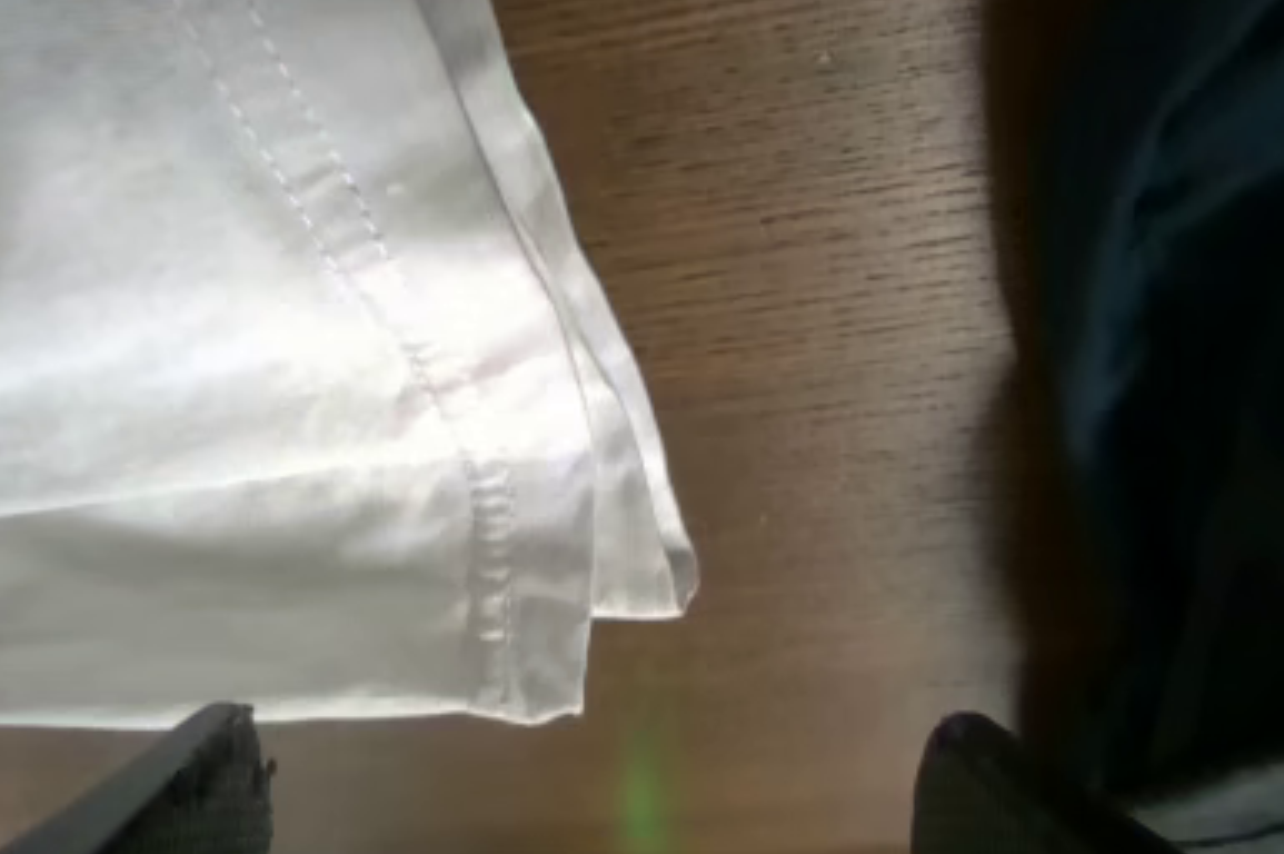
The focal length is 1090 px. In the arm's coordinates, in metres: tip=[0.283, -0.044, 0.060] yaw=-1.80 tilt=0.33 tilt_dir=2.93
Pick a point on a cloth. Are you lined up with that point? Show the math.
Cloth: at (91, 408)
Where the gripper would land: (591, 270)
Gap right in the image ≈ -0.072 m
Gap up in the image ≈ -0.019 m
Image right, in the arm's axes = (cos(yaw), sin(yaw)) = (cos(-1.80), sin(-1.80)) = (-0.227, -0.974)
Image up, in the arm's axes = (-sin(yaw), cos(yaw)) = (0.974, -0.227)
Move = gap right × image right + gap up × image up = -0.072 × (-0.227, -0.974) + (-0.019) × (0.974, -0.227) = (-0.002, 0.074) m
New position = tip + move = (0.283, -0.044) + (-0.002, 0.074) = (0.281, 0.030) m
Length of the move = √((-0.002)² + 0.074²) = 0.074 m
Lined up (within 0.02 m)? 0.074 ≥ 0.02, so no
